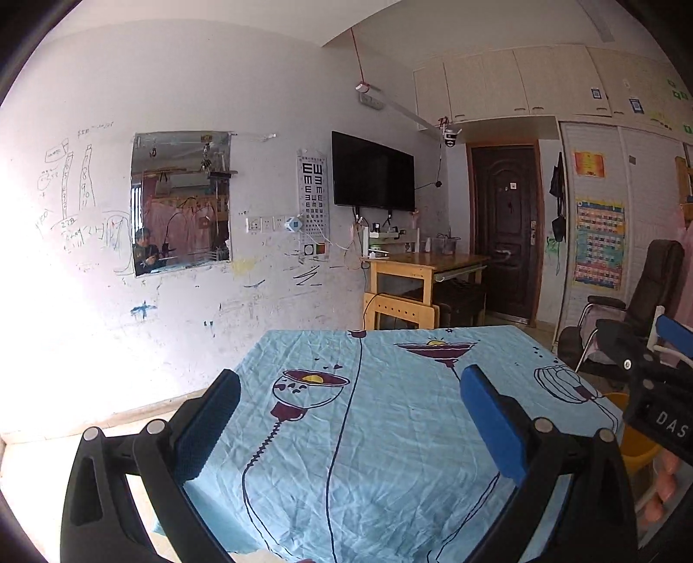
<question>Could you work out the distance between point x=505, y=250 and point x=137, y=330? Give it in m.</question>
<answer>3.31 meters</answer>
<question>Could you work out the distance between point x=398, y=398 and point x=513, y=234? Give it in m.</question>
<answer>2.87 meters</answer>
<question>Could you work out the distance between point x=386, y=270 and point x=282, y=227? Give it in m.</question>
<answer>0.82 meters</answer>
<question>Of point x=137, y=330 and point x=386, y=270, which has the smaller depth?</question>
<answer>point x=137, y=330</answer>
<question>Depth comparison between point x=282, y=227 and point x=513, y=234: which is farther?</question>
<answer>point x=513, y=234</answer>
